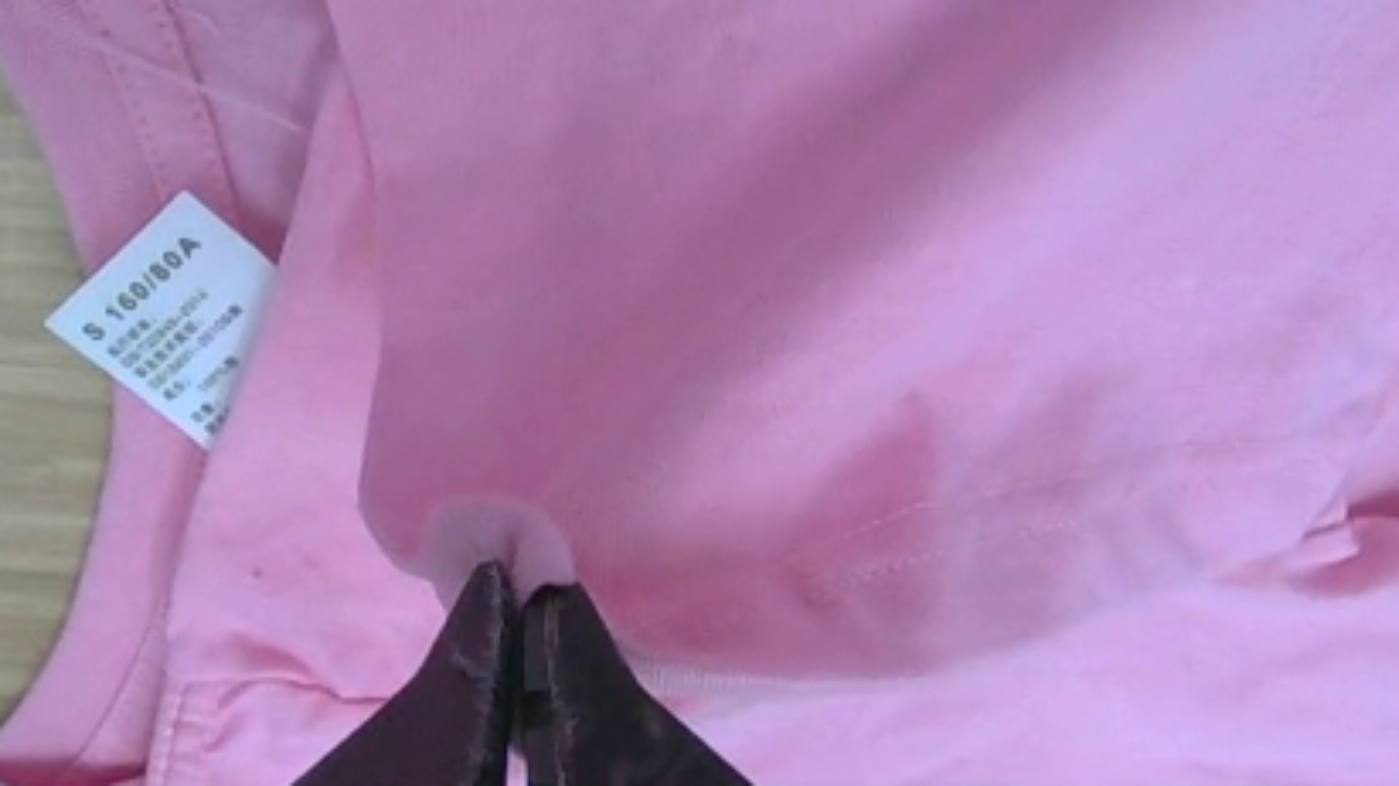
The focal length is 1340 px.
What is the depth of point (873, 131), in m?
0.191
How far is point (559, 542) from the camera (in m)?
0.152
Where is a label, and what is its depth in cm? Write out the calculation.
Pixel: (165, 318)
Edge pixels: (127, 384), (240, 235)
Span in pixels = sqrt((240 - 127)^2 + (384 - 235)^2) = 187 px
Actual span ≈ 2.9 cm
Distance from the camera = focal length * actual span / span in pixels = 1340 * 2.9 / 187 = 20.8 cm
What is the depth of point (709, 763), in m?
0.092
